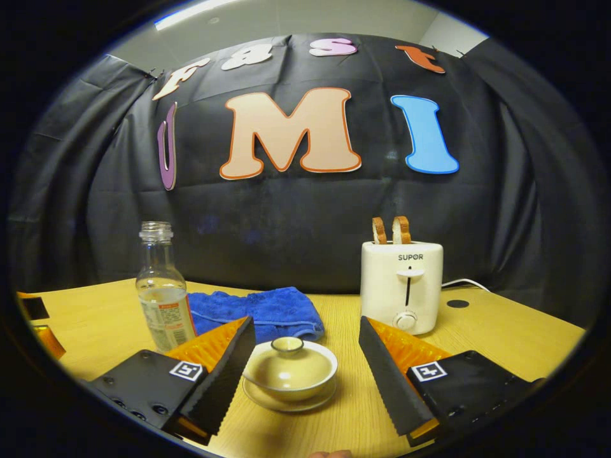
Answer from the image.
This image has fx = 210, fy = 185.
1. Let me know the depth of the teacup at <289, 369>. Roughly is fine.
13cm
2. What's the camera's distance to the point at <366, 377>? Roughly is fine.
18cm
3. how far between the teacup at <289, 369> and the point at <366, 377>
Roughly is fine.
12cm
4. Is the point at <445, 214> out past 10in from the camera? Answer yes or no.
Yes
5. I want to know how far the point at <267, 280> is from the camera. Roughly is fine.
57cm
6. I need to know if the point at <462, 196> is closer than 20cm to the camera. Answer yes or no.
No
